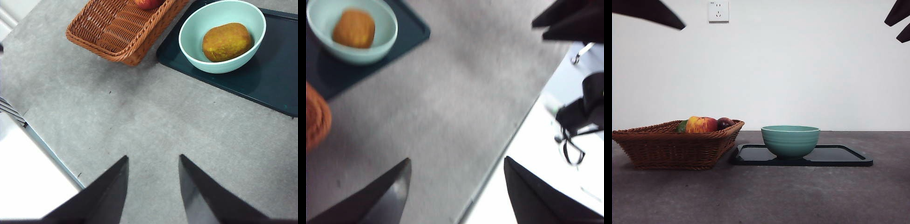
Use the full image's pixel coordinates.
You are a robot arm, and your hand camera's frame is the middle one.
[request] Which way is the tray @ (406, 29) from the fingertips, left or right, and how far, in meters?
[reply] 0.103 m left
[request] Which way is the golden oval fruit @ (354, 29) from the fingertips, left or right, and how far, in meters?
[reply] 0.155 m left
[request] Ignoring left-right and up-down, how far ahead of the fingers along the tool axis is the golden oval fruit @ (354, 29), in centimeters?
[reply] about 23.4 cm
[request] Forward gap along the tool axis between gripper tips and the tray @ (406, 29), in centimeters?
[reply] about 34.4 cm
